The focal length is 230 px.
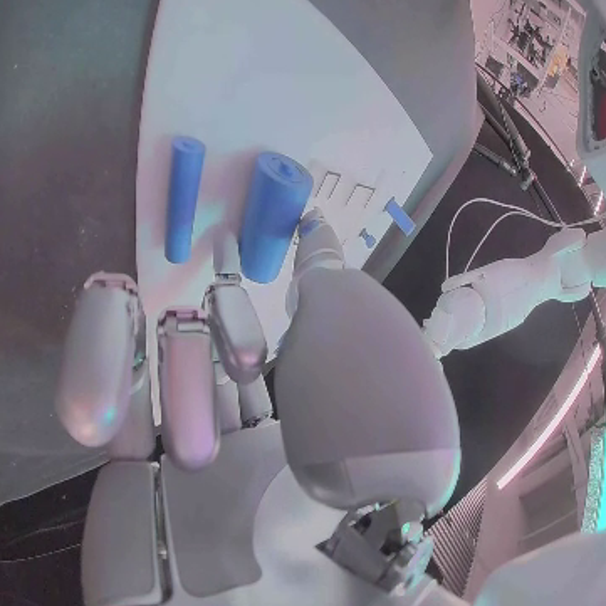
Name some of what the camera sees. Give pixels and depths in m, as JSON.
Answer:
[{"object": "thick blue cylinder", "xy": [274, 214], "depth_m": 0.109}, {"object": "thin blue rod", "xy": [183, 195], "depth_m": 0.080}]

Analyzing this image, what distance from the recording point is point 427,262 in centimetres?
70.5

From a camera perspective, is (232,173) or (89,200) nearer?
(89,200)

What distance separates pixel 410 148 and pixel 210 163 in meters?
0.242

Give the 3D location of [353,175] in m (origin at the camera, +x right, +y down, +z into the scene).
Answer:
(0.046, -0.090, 0.187)

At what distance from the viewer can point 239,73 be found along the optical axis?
0.239 feet

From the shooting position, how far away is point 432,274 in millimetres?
709

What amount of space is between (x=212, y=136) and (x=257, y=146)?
27mm

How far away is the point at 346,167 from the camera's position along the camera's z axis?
0.564 feet

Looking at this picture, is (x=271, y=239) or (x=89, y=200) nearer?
(x=89, y=200)

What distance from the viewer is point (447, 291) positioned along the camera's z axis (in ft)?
1.267

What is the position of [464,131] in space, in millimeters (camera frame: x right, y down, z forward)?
(355, -284, 366)

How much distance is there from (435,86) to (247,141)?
23.3 cm

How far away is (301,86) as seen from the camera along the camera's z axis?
0.097 metres

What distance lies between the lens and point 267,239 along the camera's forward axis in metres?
0.118

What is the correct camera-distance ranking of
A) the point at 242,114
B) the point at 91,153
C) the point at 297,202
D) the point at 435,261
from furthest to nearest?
1. the point at 435,261
2. the point at 297,202
3. the point at 242,114
4. the point at 91,153

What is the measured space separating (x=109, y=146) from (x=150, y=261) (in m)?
0.056

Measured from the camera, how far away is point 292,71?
0.289ft
